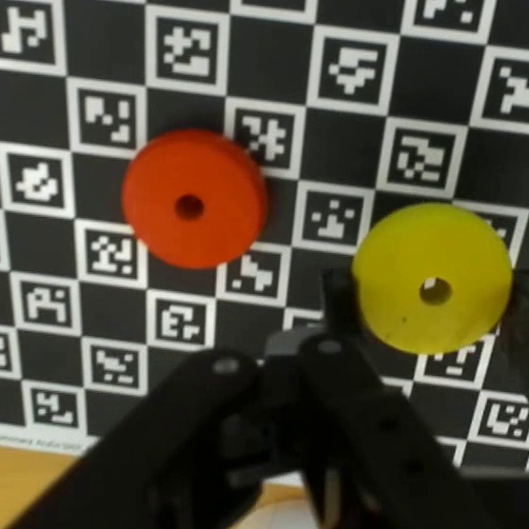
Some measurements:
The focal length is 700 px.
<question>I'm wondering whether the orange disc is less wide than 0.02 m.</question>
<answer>no</answer>
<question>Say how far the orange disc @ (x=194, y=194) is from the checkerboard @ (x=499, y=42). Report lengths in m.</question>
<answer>0.081</answer>
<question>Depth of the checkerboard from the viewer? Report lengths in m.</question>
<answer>0.161</answer>
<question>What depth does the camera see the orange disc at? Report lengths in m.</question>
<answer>0.174</answer>
